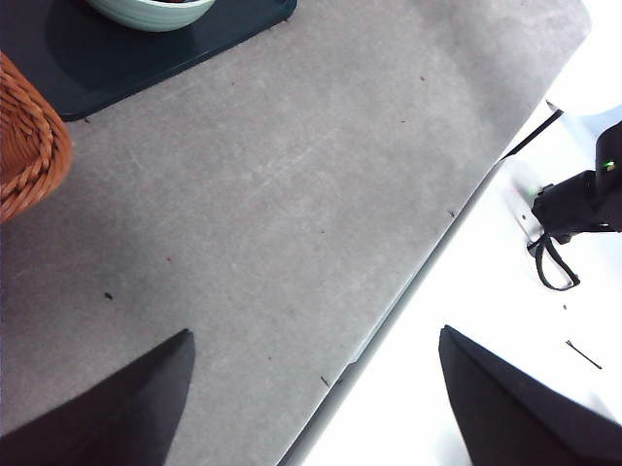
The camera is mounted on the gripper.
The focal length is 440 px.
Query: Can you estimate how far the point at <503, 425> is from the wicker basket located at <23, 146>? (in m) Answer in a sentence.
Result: The distance of the wicker basket located at <23, 146> from the point at <503, 425> is about 0.255 meters.
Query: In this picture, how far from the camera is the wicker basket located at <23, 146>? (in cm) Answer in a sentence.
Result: Measured from the camera, the wicker basket located at <23, 146> is 23.3 centimeters away.
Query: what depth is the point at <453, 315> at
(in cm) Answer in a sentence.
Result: The camera sees the point at <453, 315> at a depth of 39.6 centimeters.
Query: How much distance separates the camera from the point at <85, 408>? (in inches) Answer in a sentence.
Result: The estimated depth of the point at <85, 408> from the camera is 3.2 inches.
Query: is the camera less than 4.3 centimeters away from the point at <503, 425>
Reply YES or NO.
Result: NO
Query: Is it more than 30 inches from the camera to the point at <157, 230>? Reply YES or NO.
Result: NO
